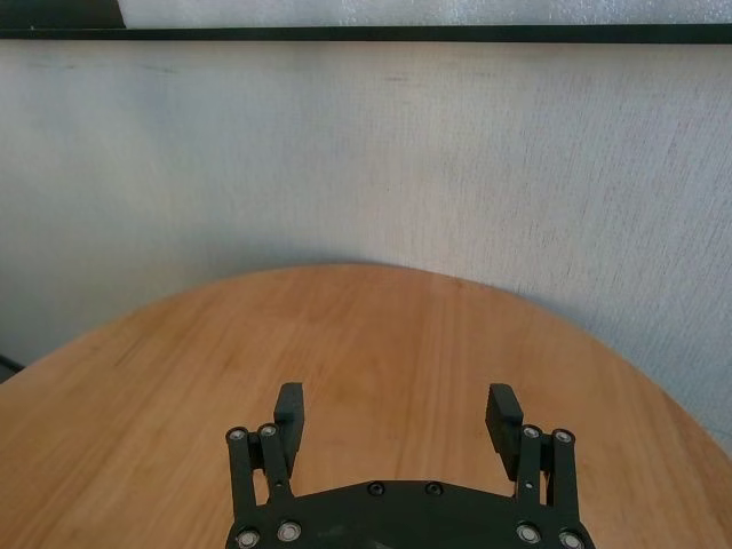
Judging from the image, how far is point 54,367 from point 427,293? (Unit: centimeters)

36.3

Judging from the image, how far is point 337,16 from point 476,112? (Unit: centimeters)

14.8

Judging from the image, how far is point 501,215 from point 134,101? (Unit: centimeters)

48.7

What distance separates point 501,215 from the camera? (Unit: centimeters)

44.0

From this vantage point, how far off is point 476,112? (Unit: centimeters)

40.1

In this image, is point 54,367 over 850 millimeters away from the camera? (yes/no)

No.

